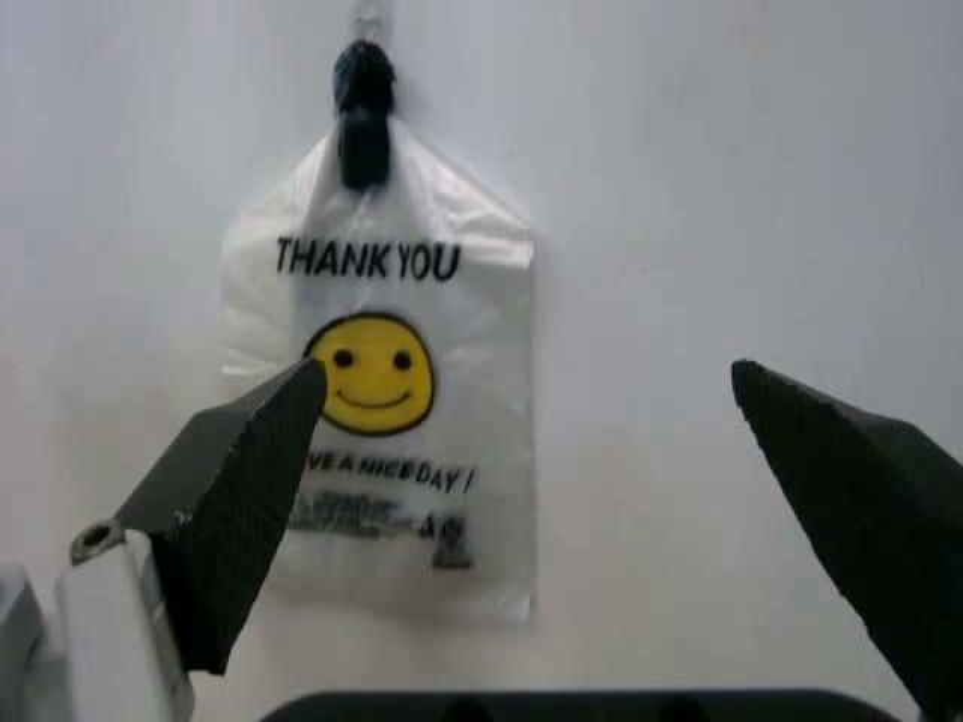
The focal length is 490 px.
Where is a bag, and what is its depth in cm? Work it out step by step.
Position in the image: (385, 271)
Edges: (224, 357), (530, 353)
Span in the image = sqrt((530 - 224)^2 + (357 - 353)^2) = 306 px
Actual span ≈ 29.2 cm
Depth = focal length * actual span / span in the image = 490 * 29.2 / 306 = 46.8 cm
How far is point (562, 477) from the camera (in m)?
0.456
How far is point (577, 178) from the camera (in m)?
0.414
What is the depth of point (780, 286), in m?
0.400
